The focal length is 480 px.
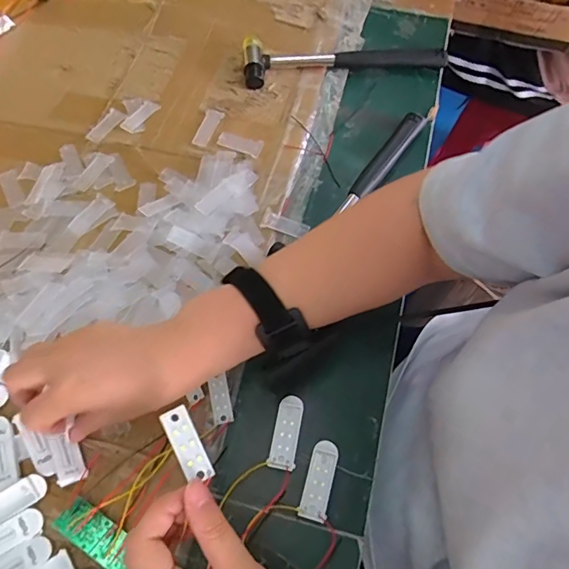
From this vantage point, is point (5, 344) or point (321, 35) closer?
point (5, 344)

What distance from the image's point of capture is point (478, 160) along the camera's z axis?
323 millimetres

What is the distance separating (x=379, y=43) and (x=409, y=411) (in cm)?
44.9

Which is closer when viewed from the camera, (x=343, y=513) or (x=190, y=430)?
(x=190, y=430)

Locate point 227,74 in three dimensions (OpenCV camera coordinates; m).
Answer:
(-0.067, -0.248, 0.566)

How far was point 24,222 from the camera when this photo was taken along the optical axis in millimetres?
480

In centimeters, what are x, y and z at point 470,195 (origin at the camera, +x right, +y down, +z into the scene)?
(11.9, -5.7, 30.6)

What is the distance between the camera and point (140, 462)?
1.276 ft

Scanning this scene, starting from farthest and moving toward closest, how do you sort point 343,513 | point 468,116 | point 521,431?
point 468,116 > point 343,513 > point 521,431

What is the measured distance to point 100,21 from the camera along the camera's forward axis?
2.016ft

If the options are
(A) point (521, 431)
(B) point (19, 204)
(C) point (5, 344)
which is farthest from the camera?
(B) point (19, 204)

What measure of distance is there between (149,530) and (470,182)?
0.936 feet

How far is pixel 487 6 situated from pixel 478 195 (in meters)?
0.530

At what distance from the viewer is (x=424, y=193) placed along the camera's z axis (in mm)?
346

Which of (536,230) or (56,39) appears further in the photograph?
(56,39)

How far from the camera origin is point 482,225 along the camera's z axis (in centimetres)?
28.9

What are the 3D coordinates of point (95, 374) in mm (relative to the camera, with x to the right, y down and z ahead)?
(-125, 59, 317)

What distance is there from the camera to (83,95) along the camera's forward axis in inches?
22.27

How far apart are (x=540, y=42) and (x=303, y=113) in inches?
17.09

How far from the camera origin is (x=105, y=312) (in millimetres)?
426

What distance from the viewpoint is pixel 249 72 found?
546 millimetres

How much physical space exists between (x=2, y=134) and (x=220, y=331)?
0.395 metres

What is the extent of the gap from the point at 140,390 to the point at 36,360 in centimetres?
7.8
